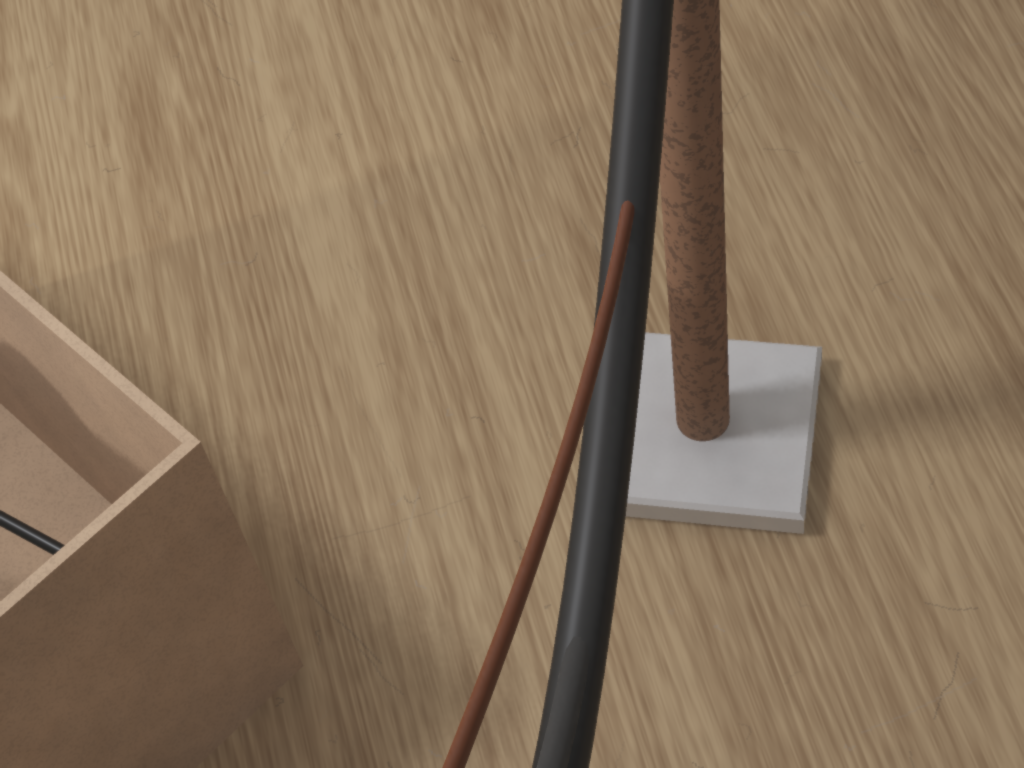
The point at [754, 98] lies at roughly 90 cm from the camera.
In camera coordinates, the point at [95, 341] has a depth of 87 cm.
The straight-line distance between the point at [754, 98] and the point at [128, 659] is 41 cm.
How much farther the point at [77, 320] is than the point at [128, 659] from the camera: 21 cm.
Relative to the camera, the point at [149, 669] sits at a depth of 68 cm.
Measured from the camera, the point at [149, 445] is 67 cm away.
The point at [138, 635] has a depth from the camera of 66 cm.
